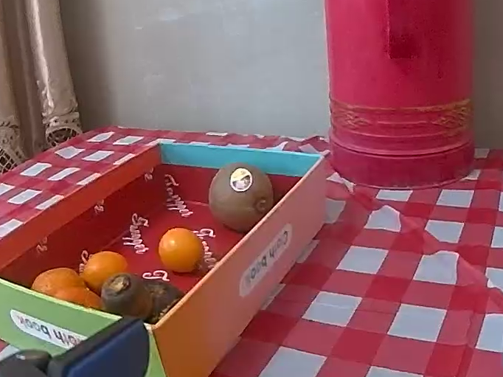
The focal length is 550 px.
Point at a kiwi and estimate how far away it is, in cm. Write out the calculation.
Position in the image: (241, 190)
Edges: (226, 225), (255, 167)
Size in pixels = √((255 - 226)² + (225 - 167)²) = 65 px
Actual size ≈ 5.4 cm
Distance = focal length × actual size / size in pixels = 550 × 5.4 / 65 = 45.7 cm
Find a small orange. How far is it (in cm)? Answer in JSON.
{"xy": [180, 251], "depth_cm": 39.6}
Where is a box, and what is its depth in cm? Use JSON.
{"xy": [155, 190], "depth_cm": 51.0}
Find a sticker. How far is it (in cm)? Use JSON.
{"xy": [266, 260], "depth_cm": 36.4}
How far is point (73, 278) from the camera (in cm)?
34.4
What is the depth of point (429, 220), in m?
0.470
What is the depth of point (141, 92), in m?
0.810
